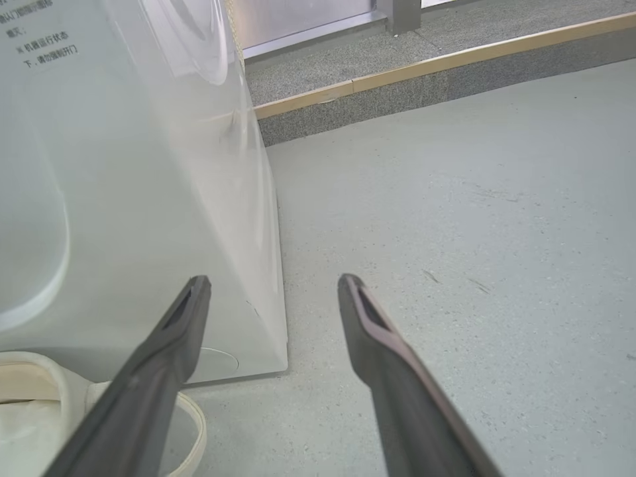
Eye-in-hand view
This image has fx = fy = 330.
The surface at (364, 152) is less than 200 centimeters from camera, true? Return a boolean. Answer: true
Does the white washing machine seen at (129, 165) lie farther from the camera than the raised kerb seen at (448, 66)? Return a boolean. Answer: false
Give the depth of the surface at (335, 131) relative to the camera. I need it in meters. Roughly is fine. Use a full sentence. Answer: The camera sees the surface at (335, 131) at a depth of 0.90 meters.
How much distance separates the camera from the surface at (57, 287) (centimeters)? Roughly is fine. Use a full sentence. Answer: The surface at (57, 287) has a depth from the camera of 26 centimeters.
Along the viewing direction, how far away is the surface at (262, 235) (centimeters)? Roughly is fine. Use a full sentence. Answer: The distance between the lens and the surface at (262, 235) is 44 centimeters.
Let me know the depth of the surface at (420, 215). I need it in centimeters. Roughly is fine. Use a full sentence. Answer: The surface at (420, 215) appears at a camera distance of 65 centimeters.
